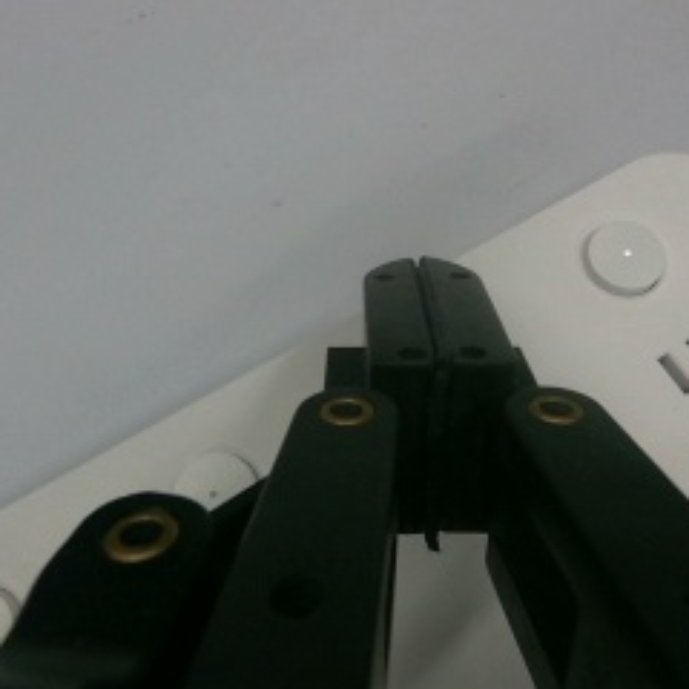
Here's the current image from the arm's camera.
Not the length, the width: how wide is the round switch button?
15 millimetres
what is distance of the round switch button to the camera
116 millimetres
